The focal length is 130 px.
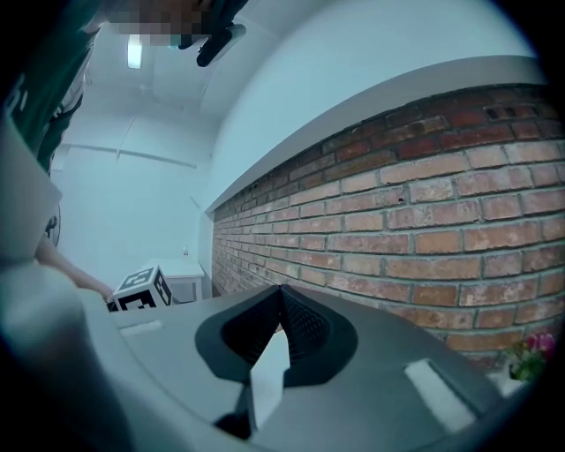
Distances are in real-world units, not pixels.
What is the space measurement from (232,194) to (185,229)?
1156mm

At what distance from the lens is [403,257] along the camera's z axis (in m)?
0.25

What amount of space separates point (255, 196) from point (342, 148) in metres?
0.58

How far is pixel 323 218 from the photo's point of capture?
441 millimetres

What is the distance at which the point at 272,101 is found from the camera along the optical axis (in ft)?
1.75

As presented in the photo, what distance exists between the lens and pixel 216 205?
1.36 metres

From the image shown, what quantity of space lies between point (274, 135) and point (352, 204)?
0.39 m

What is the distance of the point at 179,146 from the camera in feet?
5.17

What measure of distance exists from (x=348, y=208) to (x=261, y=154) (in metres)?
0.41

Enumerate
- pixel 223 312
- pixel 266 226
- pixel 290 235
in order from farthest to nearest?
1. pixel 266 226
2. pixel 290 235
3. pixel 223 312

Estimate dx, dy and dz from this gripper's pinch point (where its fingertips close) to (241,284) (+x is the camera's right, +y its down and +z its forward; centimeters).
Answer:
(-28.9, 38.8, 78.3)

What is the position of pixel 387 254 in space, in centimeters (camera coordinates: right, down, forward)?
(26.3, 7.8, 27.9)

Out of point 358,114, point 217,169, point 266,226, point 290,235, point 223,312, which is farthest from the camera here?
point 217,169

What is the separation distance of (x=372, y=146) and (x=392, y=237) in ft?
0.87

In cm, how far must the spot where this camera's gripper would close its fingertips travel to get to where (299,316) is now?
3.4

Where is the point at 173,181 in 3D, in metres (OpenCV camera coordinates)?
(-1.551, -0.599, 1.542)

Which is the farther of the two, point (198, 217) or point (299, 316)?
point (198, 217)

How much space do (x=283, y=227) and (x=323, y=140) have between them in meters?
0.39

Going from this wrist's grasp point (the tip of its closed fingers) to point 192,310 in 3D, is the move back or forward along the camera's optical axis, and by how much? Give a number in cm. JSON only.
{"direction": "back", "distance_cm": 4.6}

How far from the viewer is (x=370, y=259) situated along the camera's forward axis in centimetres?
31.2

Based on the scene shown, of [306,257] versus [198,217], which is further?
[198,217]

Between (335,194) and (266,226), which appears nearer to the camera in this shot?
(335,194)

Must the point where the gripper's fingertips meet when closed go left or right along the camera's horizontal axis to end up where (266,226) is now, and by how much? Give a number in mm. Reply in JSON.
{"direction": "left", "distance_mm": 81}

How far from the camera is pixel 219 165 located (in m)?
1.23

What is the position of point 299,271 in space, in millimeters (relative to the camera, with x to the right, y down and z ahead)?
(66, 186, 497)

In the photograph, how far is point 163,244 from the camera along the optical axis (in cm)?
142.3

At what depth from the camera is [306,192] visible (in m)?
0.51
